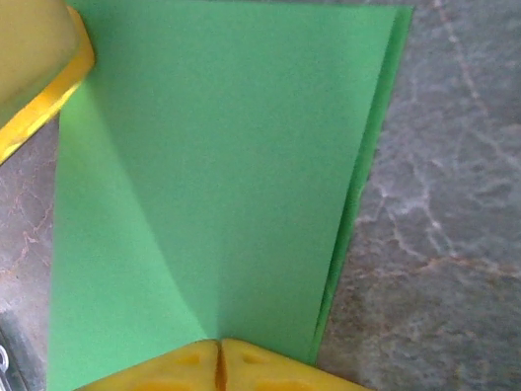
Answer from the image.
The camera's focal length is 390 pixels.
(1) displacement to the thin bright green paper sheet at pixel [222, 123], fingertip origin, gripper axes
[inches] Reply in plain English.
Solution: To get to the thin bright green paper sheet: 0.0 inches left, 2.1 inches up and 0.3 inches forward.
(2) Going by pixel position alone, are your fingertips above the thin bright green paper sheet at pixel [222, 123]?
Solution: No.
